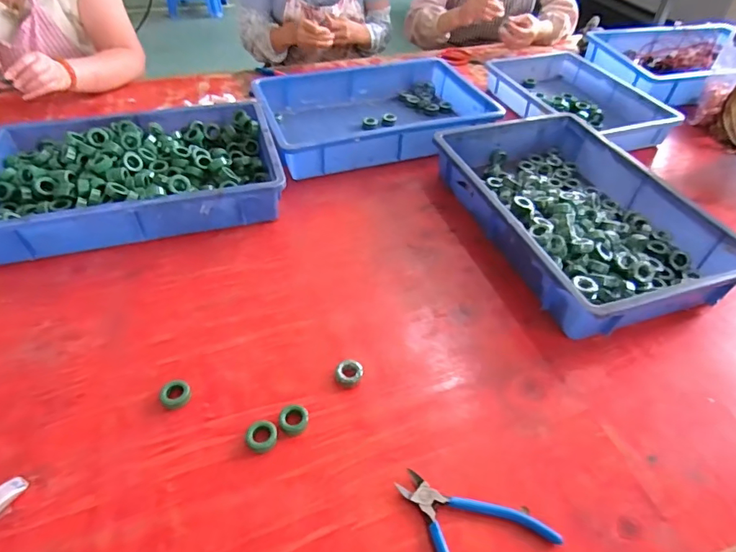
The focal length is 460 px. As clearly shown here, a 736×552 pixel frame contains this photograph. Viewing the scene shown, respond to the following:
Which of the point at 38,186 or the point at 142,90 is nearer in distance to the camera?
the point at 38,186

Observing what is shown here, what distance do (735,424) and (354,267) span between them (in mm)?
487

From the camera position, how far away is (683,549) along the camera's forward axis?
42.6 cm

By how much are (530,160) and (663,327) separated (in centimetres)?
38.9

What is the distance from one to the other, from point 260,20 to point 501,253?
107.2cm

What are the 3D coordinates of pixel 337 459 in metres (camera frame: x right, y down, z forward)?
(-0.031, 0.188, 0.474)

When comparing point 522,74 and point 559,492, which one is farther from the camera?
point 522,74

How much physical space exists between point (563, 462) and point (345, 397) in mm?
241

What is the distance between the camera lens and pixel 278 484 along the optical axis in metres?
0.452

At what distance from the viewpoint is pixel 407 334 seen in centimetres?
58.5

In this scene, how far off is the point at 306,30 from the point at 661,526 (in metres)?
1.237

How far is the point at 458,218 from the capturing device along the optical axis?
2.497 ft

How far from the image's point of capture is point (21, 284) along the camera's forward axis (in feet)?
2.080

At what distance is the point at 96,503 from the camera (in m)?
0.432

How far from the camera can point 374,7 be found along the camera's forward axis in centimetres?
136.7

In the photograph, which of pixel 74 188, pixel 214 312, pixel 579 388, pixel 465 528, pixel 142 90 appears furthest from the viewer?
pixel 142 90

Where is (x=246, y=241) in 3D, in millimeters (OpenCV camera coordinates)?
(-184, -52, 697)

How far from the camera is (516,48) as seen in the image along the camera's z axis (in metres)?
1.235

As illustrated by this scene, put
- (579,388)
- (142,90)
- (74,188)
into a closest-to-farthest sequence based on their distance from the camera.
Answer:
(579,388), (74,188), (142,90)

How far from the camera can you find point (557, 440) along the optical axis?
0.503 m

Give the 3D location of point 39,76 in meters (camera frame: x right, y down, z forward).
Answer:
(-0.595, -0.361, 0.836)

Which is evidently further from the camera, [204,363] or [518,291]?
[518,291]

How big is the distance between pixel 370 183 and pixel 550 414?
488 millimetres
